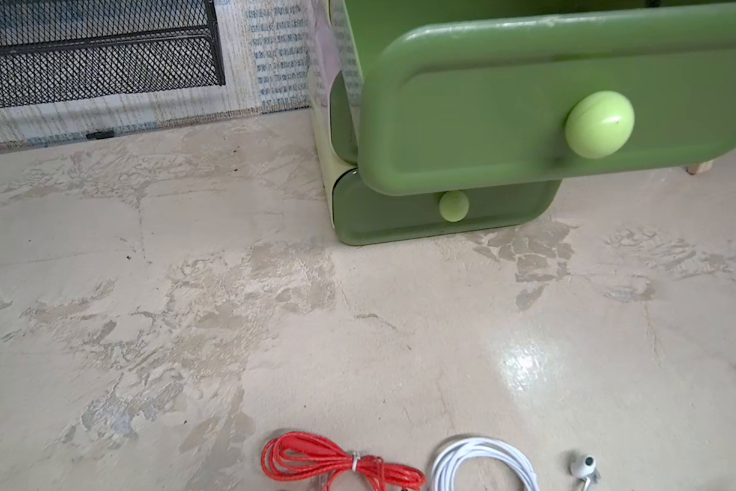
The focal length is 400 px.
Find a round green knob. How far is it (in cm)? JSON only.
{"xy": [601, 120], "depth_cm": 15.5}
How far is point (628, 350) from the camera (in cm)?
29.5
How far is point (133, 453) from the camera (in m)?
0.26
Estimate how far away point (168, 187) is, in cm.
41.9
